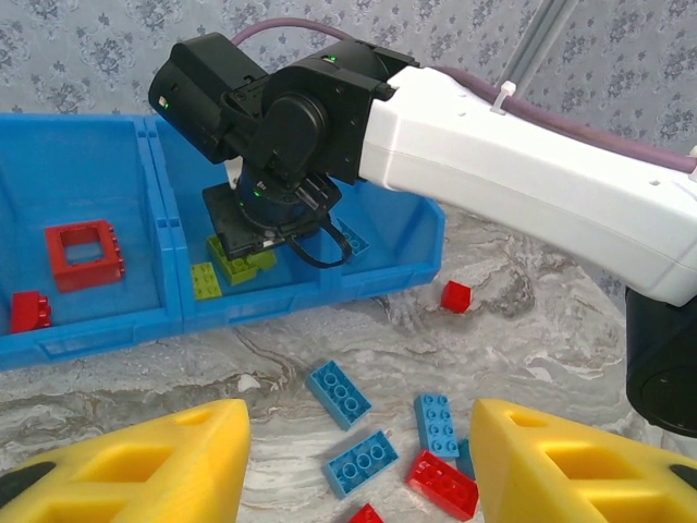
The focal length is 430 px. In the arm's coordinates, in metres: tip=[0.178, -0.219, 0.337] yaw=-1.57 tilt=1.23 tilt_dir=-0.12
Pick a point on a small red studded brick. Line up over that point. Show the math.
Small red studded brick: pixel (27, 311)
Where the gripper would land: below the image
Offset right in the image ≈ -0.217 m
Offset up in the image ≈ 0.189 m
Image right, in the arm's axes = (cos(yaw), sin(yaw)) = (cos(-1.57), sin(-1.57)) = (0.001, -1.000)
Image up, in the arm's axes = (-sin(yaw), cos(yaw)) = (1.000, 0.001)
Move = offset right × image right + offset up × image up = -0.217 × (0.001, -1.000) + 0.189 × (1.000, 0.001) = (0.189, 0.217) m
Goal = tip + move = (0.178, -0.219) + (0.189, 0.217) = (0.367, -0.002) m
Length of the move = √(0.189² + 0.217²) = 0.288 m
Lined up already (within 0.02 m)? 0.288 ≥ 0.02, so no
